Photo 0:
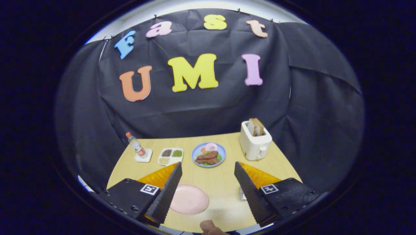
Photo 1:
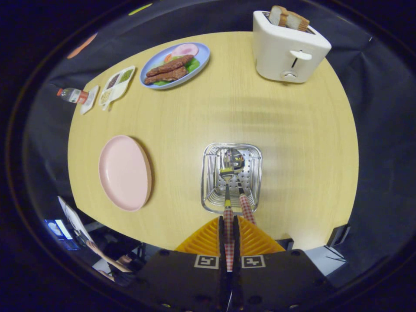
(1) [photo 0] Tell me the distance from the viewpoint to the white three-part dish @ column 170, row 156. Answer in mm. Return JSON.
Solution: {"result_mm": 581}
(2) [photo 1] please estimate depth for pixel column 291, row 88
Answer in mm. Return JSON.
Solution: {"result_mm": 248}
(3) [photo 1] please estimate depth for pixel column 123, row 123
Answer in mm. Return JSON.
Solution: {"result_mm": 344}
